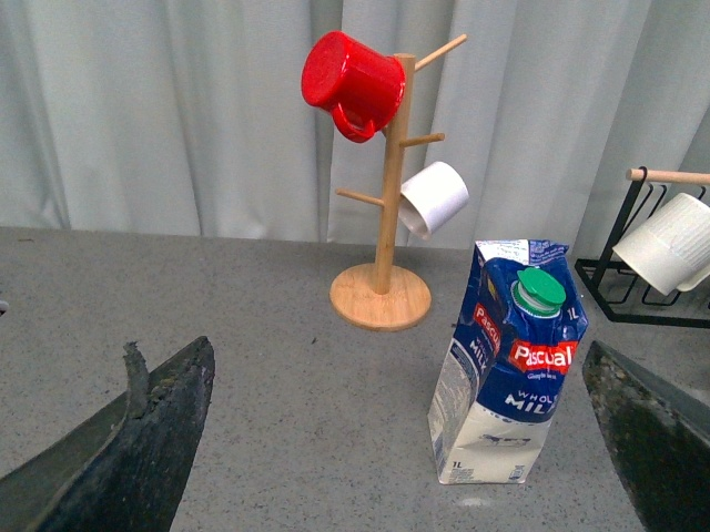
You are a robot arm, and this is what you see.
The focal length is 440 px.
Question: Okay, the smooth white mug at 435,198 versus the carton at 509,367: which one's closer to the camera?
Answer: The carton.

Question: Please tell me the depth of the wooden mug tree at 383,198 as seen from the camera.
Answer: 49.5 cm.

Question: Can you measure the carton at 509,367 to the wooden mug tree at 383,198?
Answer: 26.6 cm.

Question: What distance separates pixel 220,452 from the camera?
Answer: 38.5 cm.

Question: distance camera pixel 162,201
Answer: 65.9 cm.

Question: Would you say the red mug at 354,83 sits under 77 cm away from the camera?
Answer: Yes.

